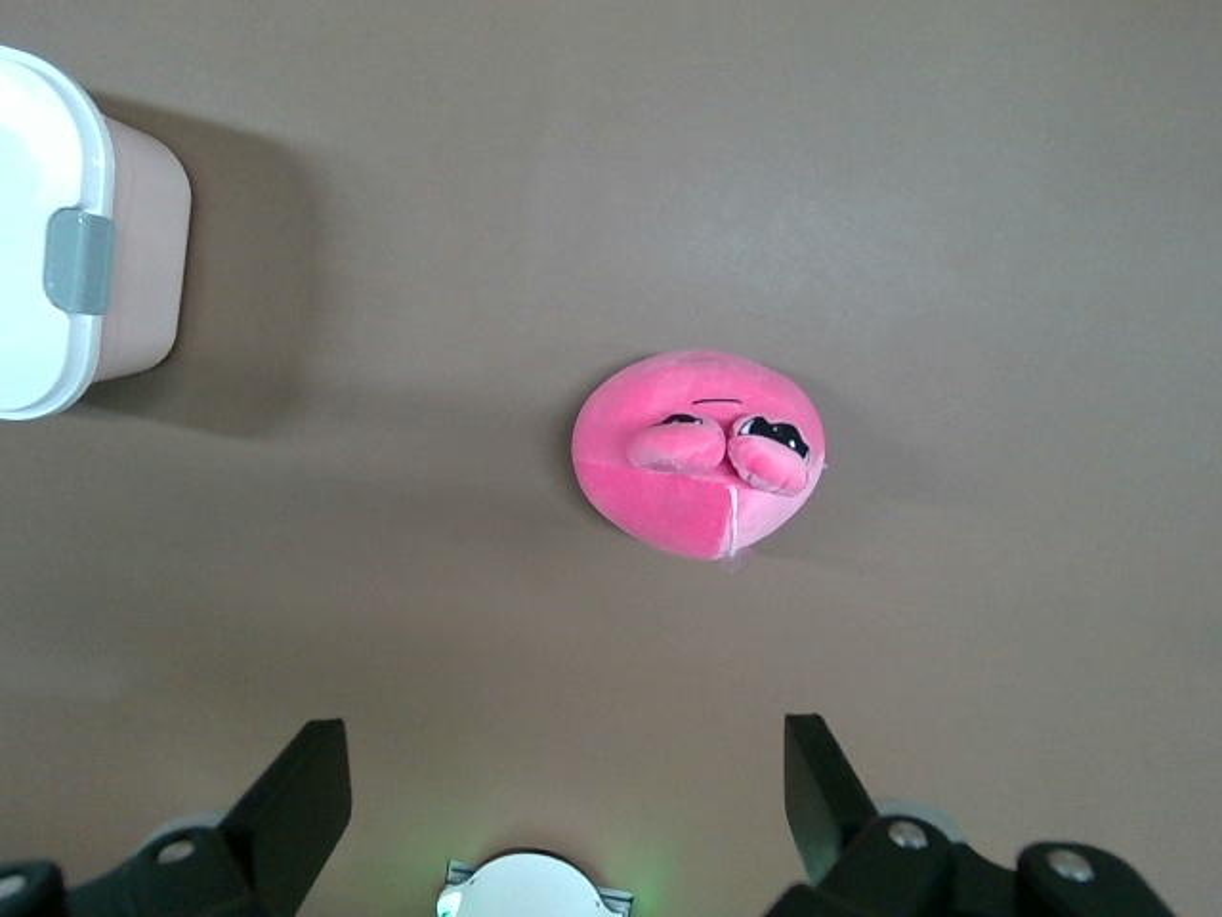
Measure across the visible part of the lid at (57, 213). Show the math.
True size ≈ 22.3 cm
Edge pixels: (57, 71), (57, 409)
Size in the image = 409 - 71 = 338 px
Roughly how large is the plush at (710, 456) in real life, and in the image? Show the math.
True size ≈ 17.4 cm
Edge pixels: (591, 397), (803, 503)
Size in the image = √((803 - 591)² + (503 - 397)²) = 237 px
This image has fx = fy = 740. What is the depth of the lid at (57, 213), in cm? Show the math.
Depth = focal length × true size / size in the image = 740 × 22.3 / 338 = 48.8 cm
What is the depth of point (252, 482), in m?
0.666
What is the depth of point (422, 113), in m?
0.595
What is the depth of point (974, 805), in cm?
68.7
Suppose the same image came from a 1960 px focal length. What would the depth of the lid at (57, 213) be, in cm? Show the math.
Depth = focal length × true size / size in the image = 1960 × 22.3 / 338 = 129.3 cm
